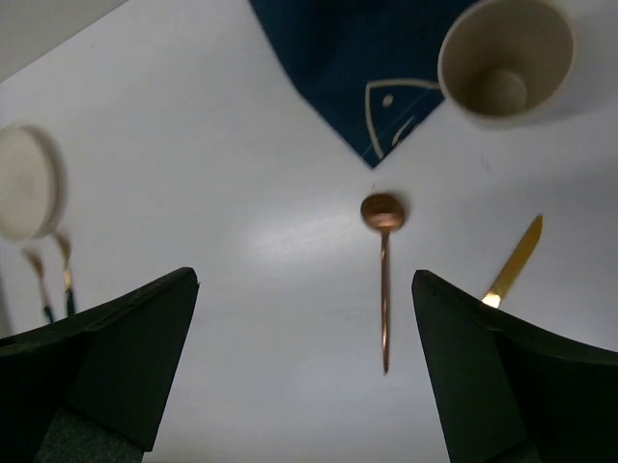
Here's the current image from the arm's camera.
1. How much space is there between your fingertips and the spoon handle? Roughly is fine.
29 cm
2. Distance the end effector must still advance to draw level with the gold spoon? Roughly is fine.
20 cm
